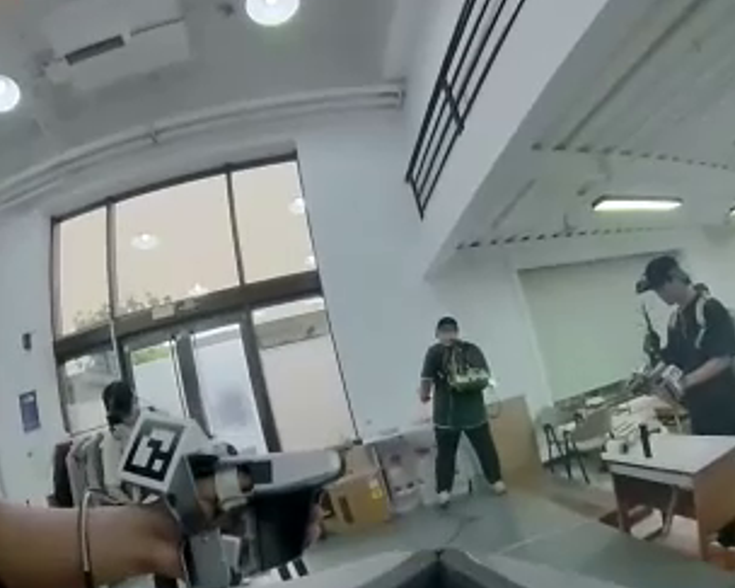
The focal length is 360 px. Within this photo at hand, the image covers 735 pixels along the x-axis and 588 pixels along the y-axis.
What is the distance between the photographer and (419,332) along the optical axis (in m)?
4.148

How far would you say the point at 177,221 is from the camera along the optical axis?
4.634 m

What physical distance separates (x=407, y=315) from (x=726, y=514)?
11.528 ft

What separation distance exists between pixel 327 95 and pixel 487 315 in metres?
3.286

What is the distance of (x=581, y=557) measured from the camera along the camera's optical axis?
4.297 feet

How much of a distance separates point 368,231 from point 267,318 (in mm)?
1573

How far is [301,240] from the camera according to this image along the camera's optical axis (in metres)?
4.628

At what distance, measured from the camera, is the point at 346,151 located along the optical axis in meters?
4.739

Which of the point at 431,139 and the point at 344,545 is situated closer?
the point at 344,545

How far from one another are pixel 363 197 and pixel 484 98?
98.20 inches

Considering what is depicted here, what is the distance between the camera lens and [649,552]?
1103mm

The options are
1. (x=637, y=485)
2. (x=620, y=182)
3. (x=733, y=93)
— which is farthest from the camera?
(x=620, y=182)

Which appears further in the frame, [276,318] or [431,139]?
[276,318]

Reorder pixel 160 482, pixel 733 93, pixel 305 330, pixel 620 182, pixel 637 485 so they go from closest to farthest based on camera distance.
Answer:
pixel 160 482
pixel 637 485
pixel 733 93
pixel 620 182
pixel 305 330

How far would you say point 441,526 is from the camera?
2.401 metres

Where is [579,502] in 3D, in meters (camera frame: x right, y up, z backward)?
(1.563, -1.535, -2.148)

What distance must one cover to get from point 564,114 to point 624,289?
3680 millimetres

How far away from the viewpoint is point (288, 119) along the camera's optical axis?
4618 mm

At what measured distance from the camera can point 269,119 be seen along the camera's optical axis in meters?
4.543

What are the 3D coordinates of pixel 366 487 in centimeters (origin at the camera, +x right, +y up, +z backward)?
(-5.5, -167.6, -292.7)

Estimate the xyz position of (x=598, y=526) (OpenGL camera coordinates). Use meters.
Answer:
(1.305, -1.312, -1.554)

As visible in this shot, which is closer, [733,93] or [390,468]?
[733,93]

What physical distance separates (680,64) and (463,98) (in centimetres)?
163.3
